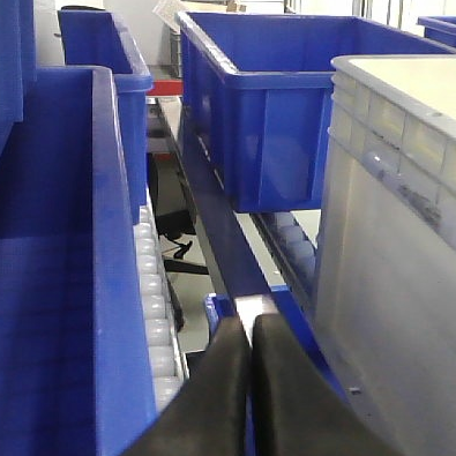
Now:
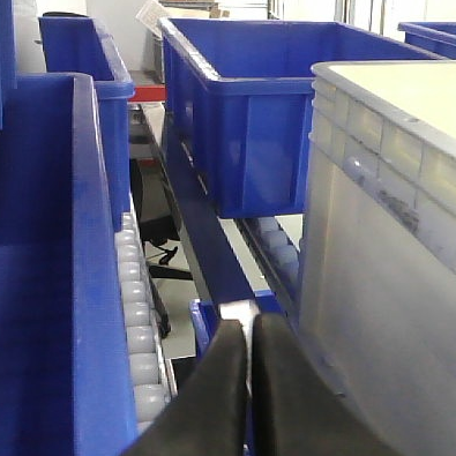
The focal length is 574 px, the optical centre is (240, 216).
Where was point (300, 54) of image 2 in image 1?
[319, 48]
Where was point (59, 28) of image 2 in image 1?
[78, 21]
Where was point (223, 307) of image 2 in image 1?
[238, 302]
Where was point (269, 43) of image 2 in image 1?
[287, 37]
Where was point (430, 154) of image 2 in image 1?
[453, 148]
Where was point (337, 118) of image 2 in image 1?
[357, 112]
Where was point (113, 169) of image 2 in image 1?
[132, 162]
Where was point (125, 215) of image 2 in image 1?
[141, 208]
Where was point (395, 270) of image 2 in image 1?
[415, 266]
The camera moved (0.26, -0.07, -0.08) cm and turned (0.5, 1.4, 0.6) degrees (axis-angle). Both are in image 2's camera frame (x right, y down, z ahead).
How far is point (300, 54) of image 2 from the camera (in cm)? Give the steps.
Same point in image 1: (319, 48)
Lens distortion: small
With the camera's turn undone = (319, 48) rotated by (-0.5, -1.4, -0.6) degrees = (303, 53)
Parallax in x = 303 − 300 = 3 px, too small to triangulate
Depth ≈ 109.2 cm
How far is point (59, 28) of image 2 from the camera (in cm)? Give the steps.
Same point in image 1: (78, 21)
Lens distortion: small
With the camera's turn undone = (78, 21) rotated by (-0.5, -1.4, -0.6) degrees = (61, 27)
Parallax in x = 61 − 59 = 2 px, too small to triangulate
Depth ≈ 93.1 cm
